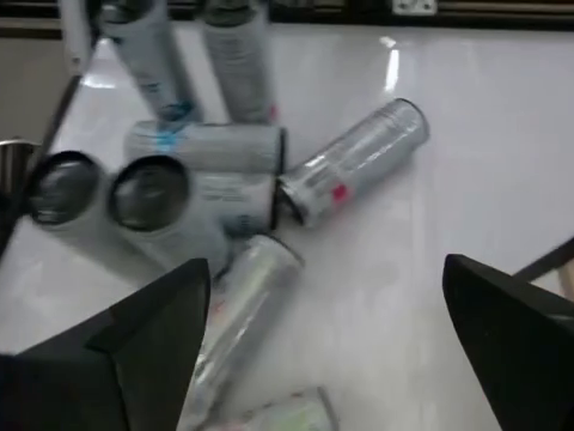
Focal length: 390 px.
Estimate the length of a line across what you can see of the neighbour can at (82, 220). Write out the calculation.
Physical span ~ 9.6 cm
Opposite edges: (47, 159), (111, 270)
Apparent span = sqrt((111 - 47)**2 + (270 - 159)**2) = 128 px
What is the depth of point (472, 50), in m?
0.483
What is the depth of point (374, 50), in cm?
49.4
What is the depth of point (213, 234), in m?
0.284
